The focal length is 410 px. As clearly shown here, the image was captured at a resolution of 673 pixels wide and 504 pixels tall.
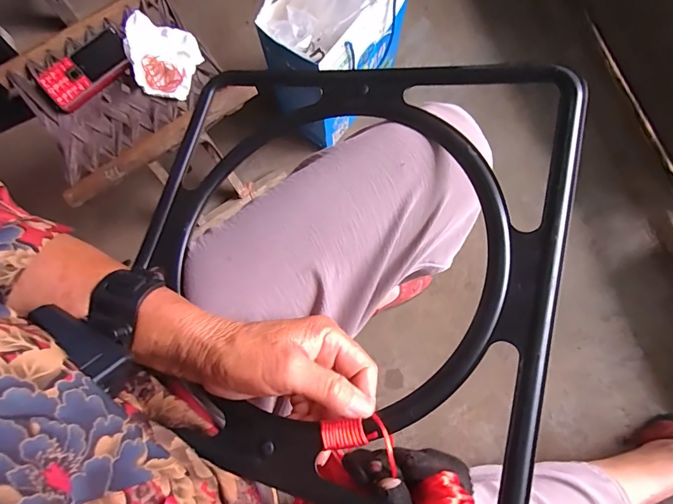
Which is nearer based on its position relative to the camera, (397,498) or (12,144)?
(397,498)

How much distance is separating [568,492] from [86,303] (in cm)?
60.8

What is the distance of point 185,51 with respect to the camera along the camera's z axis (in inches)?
23.08

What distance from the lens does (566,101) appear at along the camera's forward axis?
11.04 inches

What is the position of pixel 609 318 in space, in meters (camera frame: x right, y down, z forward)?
(0.504, 0.123, 0.757)

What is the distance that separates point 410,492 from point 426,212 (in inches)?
7.57

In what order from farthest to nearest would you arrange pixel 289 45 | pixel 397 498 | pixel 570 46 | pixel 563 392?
pixel 570 46 → pixel 563 392 → pixel 289 45 → pixel 397 498

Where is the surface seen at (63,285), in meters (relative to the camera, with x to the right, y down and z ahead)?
(-0.185, 0.023, 0.279)

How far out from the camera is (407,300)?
0.766 meters

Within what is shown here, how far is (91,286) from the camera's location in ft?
0.930

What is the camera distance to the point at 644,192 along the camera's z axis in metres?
0.793

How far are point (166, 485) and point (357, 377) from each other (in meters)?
0.130

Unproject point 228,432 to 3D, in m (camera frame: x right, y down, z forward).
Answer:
(-0.077, 0.129, 0.289)

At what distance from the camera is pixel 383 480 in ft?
0.827

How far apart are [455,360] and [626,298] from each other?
0.681 m

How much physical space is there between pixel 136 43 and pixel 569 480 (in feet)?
2.707

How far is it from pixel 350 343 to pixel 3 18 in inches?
46.50

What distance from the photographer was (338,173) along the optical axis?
1.052 feet

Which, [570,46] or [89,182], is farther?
[570,46]

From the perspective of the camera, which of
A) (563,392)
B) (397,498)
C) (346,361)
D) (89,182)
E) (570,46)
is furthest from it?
(570,46)

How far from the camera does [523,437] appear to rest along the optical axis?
9.36 inches

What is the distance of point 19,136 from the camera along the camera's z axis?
35.86 inches

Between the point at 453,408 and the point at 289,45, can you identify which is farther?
the point at 453,408
